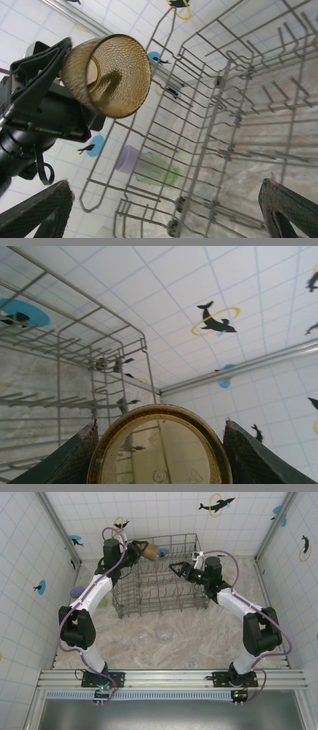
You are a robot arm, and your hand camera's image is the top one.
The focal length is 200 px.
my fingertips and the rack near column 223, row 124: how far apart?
41.2 centimeters
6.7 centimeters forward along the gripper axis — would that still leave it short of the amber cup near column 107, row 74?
yes
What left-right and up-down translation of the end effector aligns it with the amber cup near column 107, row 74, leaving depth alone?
left: 6.3 centimeters and up: 2.4 centimeters
